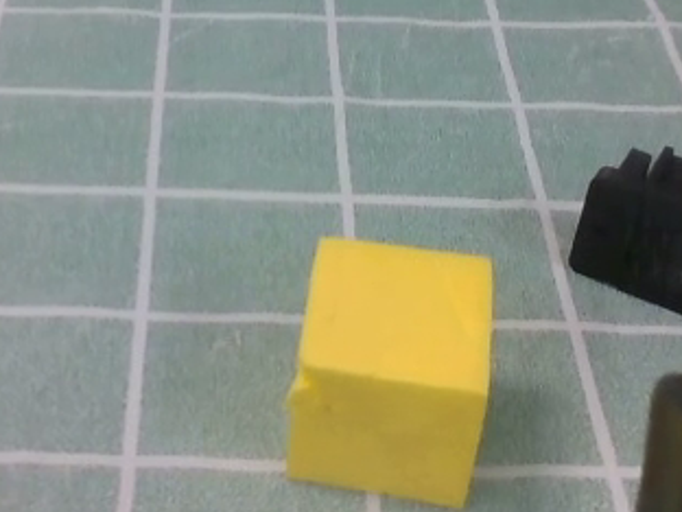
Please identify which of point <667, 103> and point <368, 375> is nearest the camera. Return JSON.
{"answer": "point <368, 375>"}

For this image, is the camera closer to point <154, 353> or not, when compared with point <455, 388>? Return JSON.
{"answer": false}

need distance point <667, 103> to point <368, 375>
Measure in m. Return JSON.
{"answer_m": 0.163}

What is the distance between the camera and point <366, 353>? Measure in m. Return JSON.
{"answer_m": 0.243}

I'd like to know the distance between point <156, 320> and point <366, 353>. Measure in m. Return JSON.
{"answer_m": 0.067}

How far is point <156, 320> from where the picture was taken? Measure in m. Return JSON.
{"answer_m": 0.292}

